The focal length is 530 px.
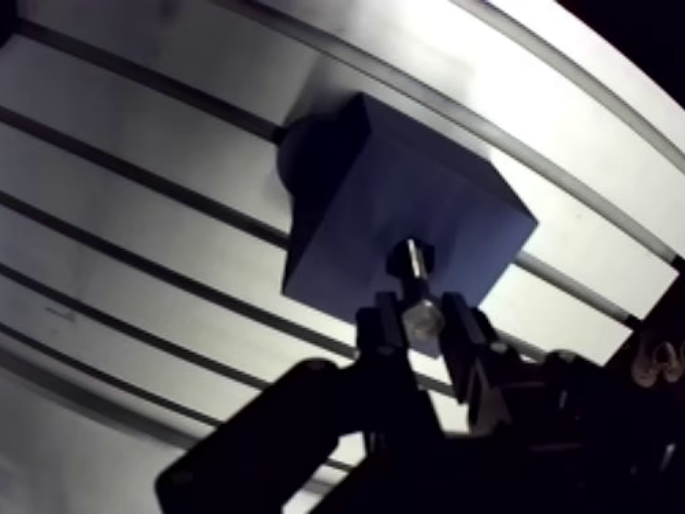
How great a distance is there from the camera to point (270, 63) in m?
0.23

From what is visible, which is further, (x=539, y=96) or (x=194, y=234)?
(x=194, y=234)

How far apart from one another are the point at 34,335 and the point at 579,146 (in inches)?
13.69

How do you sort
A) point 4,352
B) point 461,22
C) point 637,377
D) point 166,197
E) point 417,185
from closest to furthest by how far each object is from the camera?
point 417,185, point 461,22, point 166,197, point 4,352, point 637,377

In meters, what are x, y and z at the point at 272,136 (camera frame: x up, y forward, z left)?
(0.059, 0.250, 0.034)

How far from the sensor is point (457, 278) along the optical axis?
20.1cm

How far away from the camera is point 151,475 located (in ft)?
1.17

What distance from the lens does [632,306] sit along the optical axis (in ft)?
0.97

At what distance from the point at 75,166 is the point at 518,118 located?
0.746 feet

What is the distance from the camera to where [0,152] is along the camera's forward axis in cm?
24.1

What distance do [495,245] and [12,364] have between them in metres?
0.32

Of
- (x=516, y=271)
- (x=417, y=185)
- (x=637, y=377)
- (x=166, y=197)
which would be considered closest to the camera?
(x=417, y=185)

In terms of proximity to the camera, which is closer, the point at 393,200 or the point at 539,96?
the point at 393,200

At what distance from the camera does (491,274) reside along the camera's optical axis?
0.660 ft

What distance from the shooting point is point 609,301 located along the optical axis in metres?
0.30

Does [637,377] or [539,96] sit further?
[637,377]

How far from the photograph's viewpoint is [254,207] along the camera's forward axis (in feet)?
0.86

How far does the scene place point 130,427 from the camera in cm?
33.2

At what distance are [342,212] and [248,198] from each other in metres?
0.09

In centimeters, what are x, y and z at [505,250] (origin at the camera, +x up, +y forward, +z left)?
(0.2, 19.6, -6.3)

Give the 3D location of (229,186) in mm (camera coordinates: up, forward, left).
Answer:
(35, 257, 56)

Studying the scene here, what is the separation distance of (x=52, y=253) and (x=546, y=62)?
0.29 meters

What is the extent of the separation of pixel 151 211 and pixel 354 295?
126 millimetres
